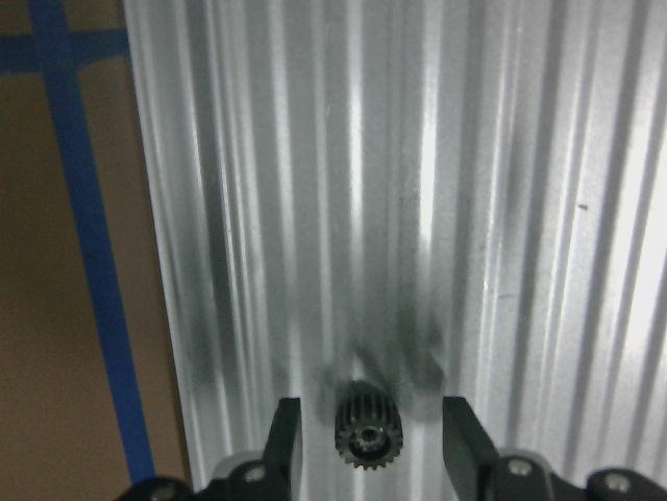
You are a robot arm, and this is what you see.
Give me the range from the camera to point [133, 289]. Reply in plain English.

Close to 6.0 in.

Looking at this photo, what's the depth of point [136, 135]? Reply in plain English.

I'd say 5.4 in.

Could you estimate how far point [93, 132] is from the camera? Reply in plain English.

Somewhere near 5.4 in.

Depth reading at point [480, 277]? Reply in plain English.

Maybe 5.7 in.

